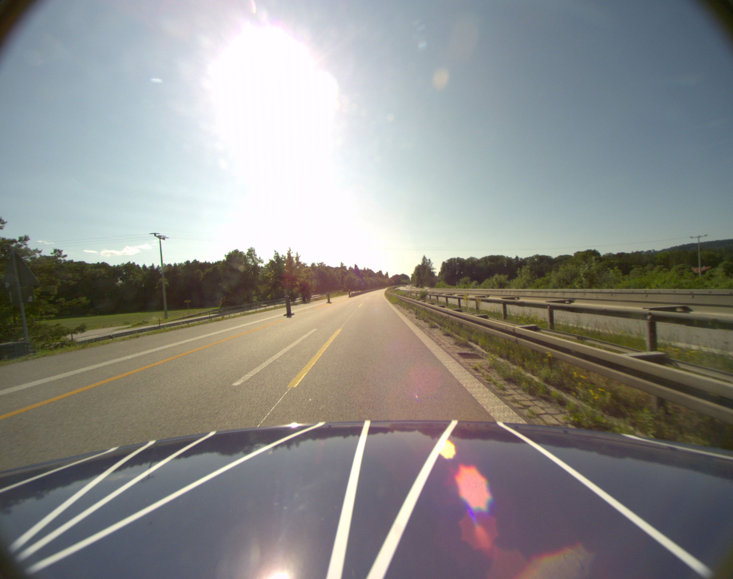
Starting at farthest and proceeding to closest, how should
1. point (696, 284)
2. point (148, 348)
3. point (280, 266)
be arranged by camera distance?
point (280, 266) > point (696, 284) > point (148, 348)

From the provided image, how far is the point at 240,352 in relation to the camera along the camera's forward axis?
23.1ft

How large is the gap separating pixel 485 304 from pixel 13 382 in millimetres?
11534

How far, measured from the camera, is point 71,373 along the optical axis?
557cm

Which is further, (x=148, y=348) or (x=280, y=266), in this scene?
(x=280, y=266)

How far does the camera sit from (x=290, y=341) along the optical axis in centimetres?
846

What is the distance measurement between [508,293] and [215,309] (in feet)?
146

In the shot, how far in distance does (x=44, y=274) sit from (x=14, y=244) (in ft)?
3.76

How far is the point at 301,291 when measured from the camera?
45362 millimetres

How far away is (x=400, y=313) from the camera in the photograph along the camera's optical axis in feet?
53.9

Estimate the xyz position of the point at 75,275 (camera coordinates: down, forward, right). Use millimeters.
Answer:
(-629, 9551, -10867)

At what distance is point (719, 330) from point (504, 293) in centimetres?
2015

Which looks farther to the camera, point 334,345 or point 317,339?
point 317,339

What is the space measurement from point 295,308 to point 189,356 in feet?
55.3

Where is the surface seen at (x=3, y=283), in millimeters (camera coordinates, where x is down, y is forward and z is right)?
(-242, 7214, -10217)

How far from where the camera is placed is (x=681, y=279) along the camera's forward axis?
51.4 feet

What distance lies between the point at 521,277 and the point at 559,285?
8160 mm

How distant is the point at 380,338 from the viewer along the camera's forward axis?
28.0ft

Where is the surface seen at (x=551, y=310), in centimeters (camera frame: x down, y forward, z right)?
(39, 547, 390)

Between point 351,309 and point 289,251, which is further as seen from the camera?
point 289,251

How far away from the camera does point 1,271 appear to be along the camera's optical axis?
7948 mm

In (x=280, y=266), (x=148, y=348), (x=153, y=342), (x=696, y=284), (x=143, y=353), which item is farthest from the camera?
(x=280, y=266)

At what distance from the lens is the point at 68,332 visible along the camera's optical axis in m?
9.96
